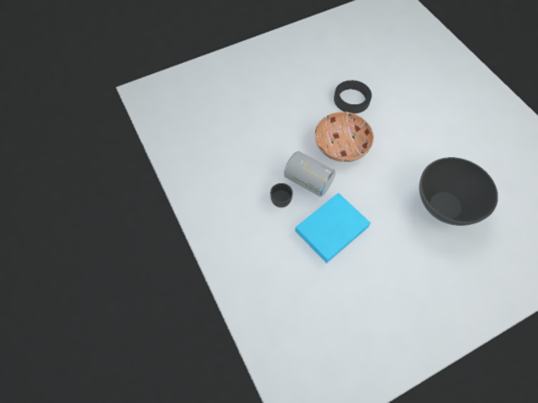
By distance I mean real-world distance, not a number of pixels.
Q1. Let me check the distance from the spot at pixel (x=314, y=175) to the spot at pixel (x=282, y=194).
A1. ~10 cm

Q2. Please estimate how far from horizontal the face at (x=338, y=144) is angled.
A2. ~0°

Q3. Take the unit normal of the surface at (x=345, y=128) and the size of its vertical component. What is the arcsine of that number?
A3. ~58°

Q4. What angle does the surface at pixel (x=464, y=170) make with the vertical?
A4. ~23°

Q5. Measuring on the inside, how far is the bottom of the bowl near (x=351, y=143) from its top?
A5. ~4 cm

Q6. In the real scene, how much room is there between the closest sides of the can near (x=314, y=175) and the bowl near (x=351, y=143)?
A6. ~3 cm

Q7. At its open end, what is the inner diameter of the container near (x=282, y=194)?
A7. ~5 cm

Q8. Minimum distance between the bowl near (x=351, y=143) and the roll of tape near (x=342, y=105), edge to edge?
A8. ~4 cm

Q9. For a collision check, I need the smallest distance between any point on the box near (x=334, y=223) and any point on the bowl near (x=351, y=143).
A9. ~8 cm

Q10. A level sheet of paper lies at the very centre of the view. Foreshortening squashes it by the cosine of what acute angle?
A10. ~28°

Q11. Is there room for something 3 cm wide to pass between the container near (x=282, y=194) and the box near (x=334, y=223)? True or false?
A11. true

